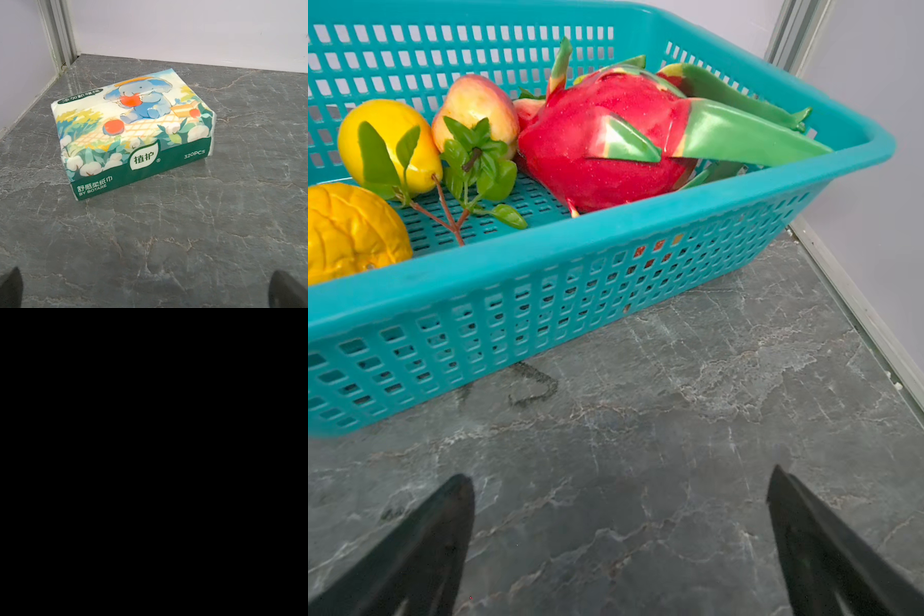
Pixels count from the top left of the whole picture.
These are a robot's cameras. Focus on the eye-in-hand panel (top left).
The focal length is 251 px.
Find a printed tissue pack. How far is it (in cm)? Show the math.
Position in the image: (136, 135)
Edge pixels: (60, 153), (205, 103)
Size in pixels = √((205 − 60)² + (153 − 103)²) = 153 px
Actual size ≈ 13.8 cm
Distance = focal length × actual size ÷ size in pixels = 251 × 13.8 ÷ 153 = 22.6 cm
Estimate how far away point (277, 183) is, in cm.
24.1
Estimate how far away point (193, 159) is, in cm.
25.8
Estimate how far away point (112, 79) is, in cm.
39.0
